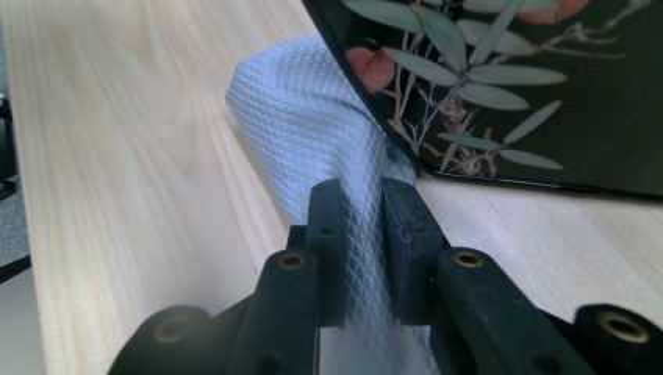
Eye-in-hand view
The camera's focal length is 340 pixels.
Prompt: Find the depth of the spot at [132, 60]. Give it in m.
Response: About 0.170 metres.

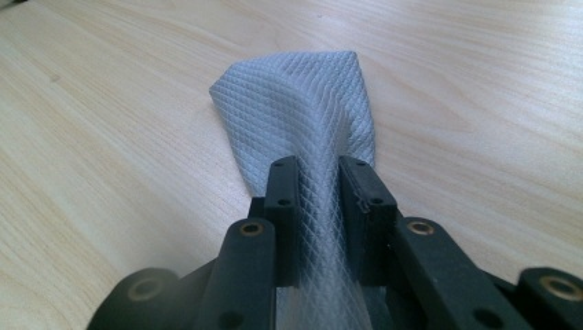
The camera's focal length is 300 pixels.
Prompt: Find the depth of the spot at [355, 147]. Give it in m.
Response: About 0.106 metres.

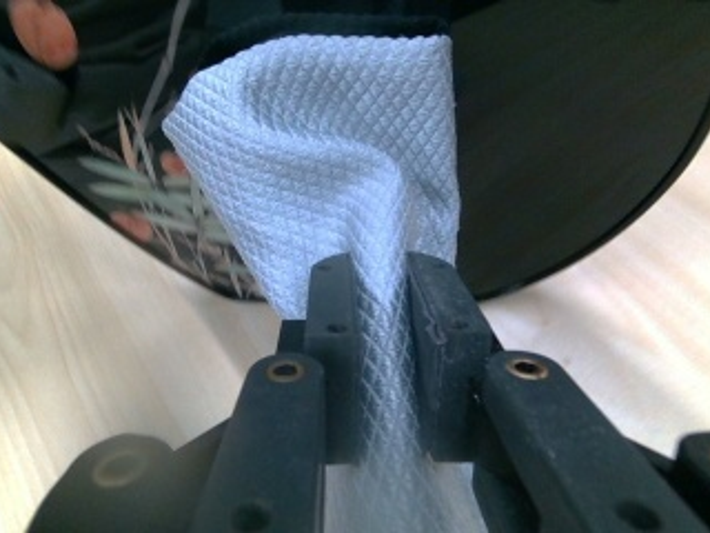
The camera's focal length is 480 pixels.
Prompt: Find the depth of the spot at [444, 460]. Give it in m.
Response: About 0.082 metres.

